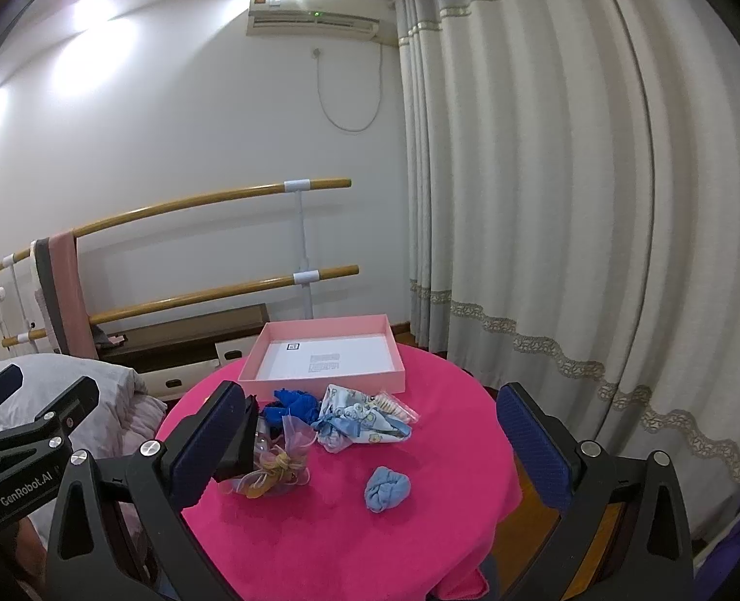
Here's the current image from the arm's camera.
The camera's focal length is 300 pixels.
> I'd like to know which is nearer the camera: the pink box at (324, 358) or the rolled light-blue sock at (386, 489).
rolled light-blue sock
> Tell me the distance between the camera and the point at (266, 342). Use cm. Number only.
64.9
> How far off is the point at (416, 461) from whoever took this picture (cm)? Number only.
34.7
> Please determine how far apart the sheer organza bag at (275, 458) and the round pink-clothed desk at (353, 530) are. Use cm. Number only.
12.0
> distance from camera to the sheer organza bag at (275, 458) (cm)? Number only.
29.3
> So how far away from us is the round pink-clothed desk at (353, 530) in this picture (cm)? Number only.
25.3
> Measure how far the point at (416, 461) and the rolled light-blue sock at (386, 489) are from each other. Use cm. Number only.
8.4
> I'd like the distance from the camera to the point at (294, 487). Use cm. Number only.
30.9
